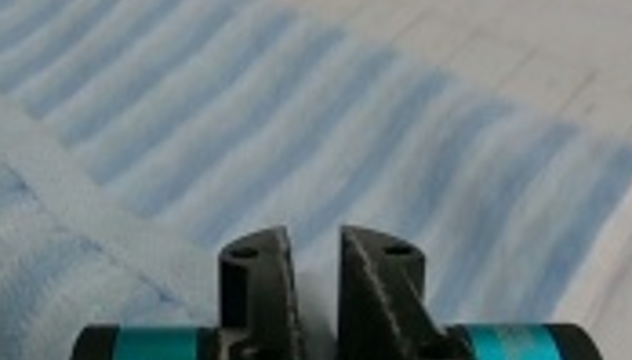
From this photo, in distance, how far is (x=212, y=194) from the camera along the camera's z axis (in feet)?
0.70

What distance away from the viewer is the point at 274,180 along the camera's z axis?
0.707 ft

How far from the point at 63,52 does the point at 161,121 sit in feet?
0.18

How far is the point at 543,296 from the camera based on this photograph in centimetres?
18.9

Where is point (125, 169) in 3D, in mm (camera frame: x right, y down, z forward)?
(-54, -3, 220)

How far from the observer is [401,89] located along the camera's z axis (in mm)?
245

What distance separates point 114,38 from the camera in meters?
0.27

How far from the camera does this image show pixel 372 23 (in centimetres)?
27.5

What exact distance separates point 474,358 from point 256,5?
21.7cm

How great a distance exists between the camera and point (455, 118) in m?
0.24

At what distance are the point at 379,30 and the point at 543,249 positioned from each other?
103 millimetres

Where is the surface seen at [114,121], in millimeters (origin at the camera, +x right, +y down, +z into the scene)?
(-61, -17, 235)

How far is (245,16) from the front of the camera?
274 millimetres

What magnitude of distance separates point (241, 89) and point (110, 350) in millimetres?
169

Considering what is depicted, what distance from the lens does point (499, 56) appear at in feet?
0.85

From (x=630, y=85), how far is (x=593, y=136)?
2.8 cm

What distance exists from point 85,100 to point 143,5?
0.179 feet

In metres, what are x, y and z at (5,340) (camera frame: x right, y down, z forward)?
(-0.064, 0.033, 0.155)
